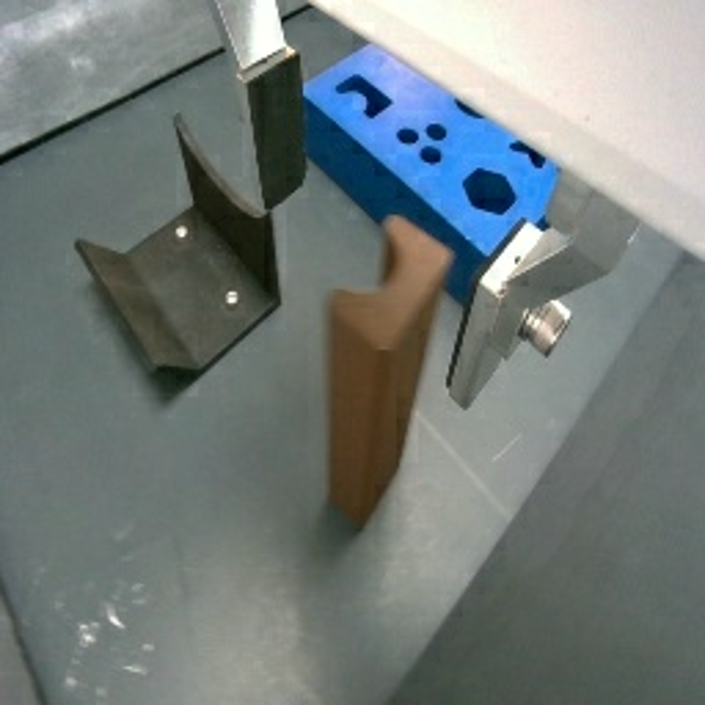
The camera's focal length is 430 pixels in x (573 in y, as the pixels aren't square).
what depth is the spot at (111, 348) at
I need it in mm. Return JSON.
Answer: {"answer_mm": 329}
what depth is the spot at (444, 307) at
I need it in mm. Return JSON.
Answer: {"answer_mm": 356}
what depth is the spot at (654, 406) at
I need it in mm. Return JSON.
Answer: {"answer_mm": 273}
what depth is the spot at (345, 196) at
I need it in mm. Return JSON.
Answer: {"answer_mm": 412}
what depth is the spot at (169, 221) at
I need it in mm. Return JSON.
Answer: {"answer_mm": 391}
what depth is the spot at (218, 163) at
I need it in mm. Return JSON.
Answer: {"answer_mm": 428}
